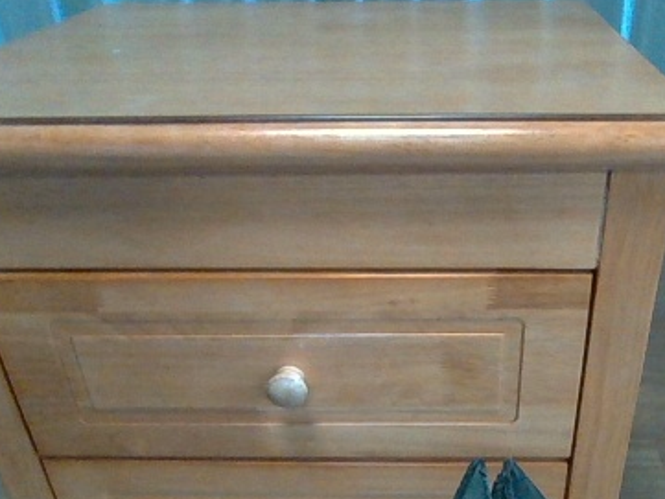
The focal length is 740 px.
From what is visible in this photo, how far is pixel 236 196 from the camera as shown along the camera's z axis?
16.36 inches

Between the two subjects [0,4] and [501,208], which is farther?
[0,4]

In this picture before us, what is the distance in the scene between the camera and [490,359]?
444 millimetres

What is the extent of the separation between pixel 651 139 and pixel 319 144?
16.8 centimetres

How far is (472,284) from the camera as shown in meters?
0.422

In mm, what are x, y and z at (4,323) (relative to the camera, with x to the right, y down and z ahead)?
(-200, 46, 471)

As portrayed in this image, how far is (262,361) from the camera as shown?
1.523ft

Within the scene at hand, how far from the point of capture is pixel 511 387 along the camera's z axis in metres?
0.453

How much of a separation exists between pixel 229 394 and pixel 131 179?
5.95 inches

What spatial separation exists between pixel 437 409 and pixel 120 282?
21.0 centimetres

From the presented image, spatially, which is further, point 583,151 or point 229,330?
point 229,330

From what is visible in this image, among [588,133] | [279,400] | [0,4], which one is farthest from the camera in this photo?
[0,4]

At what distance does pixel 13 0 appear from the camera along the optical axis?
62.11 inches

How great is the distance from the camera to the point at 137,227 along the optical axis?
0.433 meters

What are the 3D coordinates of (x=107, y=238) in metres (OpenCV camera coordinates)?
(-0.127, -0.005, 0.438)

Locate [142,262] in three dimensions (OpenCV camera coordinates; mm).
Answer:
(-110, 8, 444)

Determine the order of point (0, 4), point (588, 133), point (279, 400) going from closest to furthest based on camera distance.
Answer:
point (588, 133), point (279, 400), point (0, 4)

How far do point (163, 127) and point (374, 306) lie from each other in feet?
0.501

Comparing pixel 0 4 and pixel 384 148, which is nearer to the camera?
pixel 384 148

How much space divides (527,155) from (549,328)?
116mm

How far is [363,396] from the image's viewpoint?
1.535 ft

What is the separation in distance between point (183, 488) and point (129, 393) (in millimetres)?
90

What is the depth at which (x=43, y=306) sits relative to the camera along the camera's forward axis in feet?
1.518
